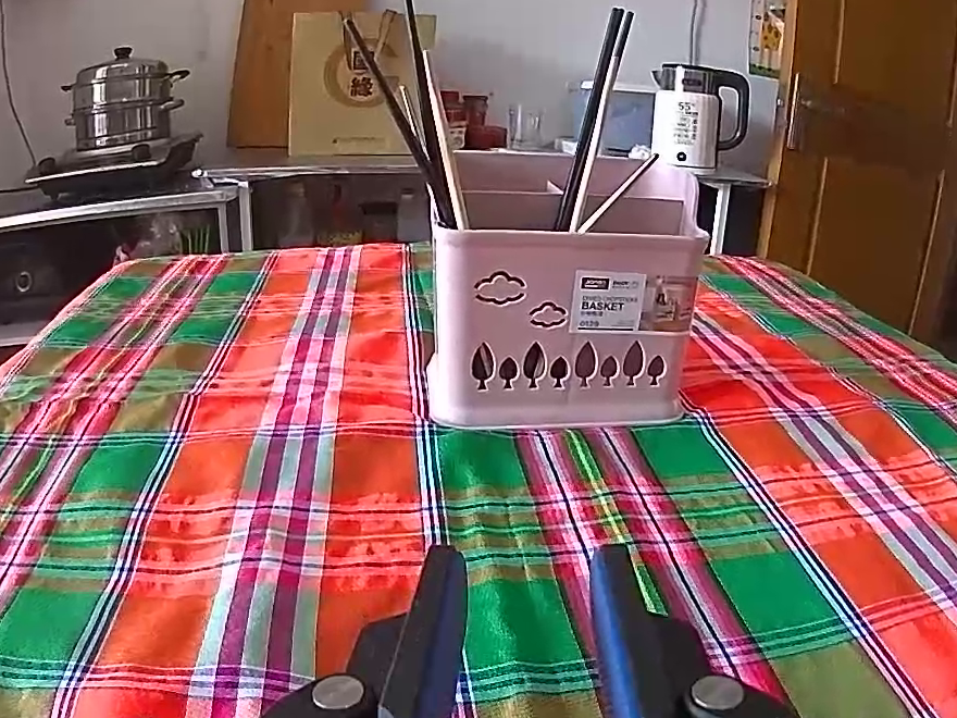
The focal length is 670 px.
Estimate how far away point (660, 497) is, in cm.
31.4
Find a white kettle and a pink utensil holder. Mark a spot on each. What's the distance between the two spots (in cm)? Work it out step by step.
White kettle: at (690, 138), depth ~ 130.5 cm
Pink utensil holder: at (550, 330), depth ~ 35.0 cm
Gap in the image plane ~ 59.0 cm
Depth gap = 130.5 - 35.0 = 95.5 cm
Straight-line distance = sqrt(gap in the image plane**2 + depth gap**2) = sqrt(59.0**2 + 95.5**2) = 112.3 cm
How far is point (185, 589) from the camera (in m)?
0.23
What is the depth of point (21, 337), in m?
1.12
